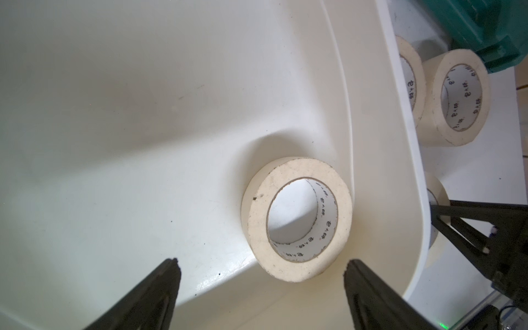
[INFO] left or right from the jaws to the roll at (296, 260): right
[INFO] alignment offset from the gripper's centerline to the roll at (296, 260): 0.03 metres right, then 0.07 metres down
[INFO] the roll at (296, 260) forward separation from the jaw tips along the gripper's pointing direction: 0.06 metres
